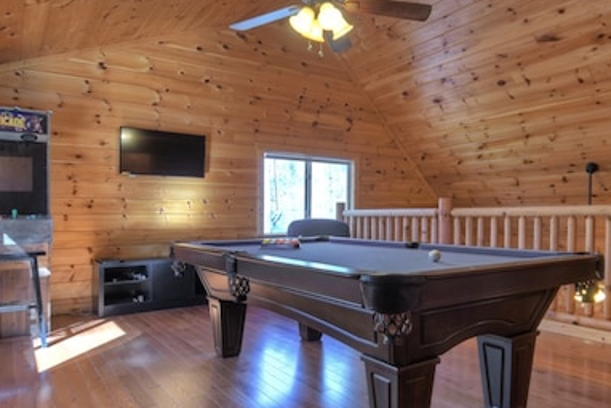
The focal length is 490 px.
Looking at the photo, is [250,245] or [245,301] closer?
[245,301]

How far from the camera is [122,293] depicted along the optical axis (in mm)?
5307

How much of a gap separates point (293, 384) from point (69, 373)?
1.45 m

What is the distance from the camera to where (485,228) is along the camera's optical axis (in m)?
4.67

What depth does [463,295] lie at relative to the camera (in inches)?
70.3

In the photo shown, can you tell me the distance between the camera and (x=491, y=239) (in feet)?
13.9

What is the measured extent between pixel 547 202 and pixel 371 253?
13.5 feet

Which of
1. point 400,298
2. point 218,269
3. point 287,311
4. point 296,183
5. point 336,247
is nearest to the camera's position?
point 400,298

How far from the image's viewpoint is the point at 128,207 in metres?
5.44

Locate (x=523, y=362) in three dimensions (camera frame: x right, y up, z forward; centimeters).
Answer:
(105, -76, 221)

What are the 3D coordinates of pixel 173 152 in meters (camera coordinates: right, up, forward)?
(-1.42, 0.54, 5.60)

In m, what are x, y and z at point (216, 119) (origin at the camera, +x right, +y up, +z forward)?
(-1.01, 0.96, 5.91)

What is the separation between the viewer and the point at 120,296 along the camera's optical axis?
5.27m

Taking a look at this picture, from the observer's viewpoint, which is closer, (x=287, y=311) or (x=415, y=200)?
(x=287, y=311)

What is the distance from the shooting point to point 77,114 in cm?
519

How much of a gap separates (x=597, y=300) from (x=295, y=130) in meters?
4.08

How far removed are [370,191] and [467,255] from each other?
4.35 m

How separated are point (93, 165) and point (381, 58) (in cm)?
343

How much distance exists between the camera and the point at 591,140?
4.92m

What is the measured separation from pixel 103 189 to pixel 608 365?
4842 mm

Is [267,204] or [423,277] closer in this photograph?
[423,277]

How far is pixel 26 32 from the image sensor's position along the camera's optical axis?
3.94 meters

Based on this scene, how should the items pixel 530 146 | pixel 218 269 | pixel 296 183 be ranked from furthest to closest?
1. pixel 296 183
2. pixel 530 146
3. pixel 218 269
